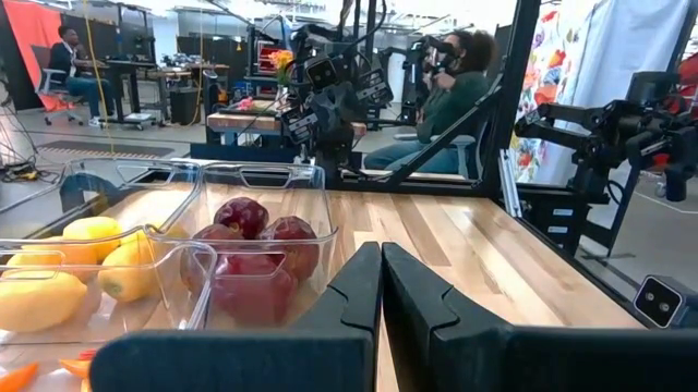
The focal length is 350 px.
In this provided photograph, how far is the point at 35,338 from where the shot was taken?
0.307 metres

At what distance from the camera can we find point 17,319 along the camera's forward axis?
0.305 m

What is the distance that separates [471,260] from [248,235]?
312 mm

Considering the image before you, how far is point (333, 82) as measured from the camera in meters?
0.589

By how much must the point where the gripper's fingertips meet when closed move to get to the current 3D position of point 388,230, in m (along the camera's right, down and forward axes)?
(0.052, 0.033, 0.479)

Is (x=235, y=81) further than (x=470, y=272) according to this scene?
Yes

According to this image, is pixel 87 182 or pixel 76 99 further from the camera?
pixel 76 99

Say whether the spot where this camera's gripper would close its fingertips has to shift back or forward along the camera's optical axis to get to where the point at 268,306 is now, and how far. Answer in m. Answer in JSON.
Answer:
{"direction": "forward", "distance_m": 0.225}

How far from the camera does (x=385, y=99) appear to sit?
587 millimetres

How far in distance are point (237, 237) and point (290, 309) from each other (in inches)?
4.05

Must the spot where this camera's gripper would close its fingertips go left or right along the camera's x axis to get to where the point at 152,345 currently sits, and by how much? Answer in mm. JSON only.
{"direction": "left", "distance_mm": 30}

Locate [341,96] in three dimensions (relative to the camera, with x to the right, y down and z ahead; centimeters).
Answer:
(-1.5, -16.4, 56.5)

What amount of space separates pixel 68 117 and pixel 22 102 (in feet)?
1.617

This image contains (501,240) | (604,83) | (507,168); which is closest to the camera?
(501,240)

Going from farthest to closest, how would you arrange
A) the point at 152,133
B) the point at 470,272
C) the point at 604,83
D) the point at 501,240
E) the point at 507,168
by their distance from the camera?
the point at 152,133
the point at 604,83
the point at 507,168
the point at 501,240
the point at 470,272

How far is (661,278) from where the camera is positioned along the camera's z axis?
0.379 meters

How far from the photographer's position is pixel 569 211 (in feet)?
2.620

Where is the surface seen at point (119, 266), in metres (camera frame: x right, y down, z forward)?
(-0.224, 0.065, 0.338)

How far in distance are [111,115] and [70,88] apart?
1.865ft

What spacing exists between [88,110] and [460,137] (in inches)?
231.29

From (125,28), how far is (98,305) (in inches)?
226.37

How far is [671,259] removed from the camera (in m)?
2.477

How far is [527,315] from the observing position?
0.392m

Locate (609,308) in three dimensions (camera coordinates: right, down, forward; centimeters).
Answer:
(30.5, 13.0, 41.3)

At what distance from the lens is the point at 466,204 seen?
0.732 m

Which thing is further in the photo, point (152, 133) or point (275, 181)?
point (152, 133)

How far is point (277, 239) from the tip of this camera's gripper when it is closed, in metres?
0.294
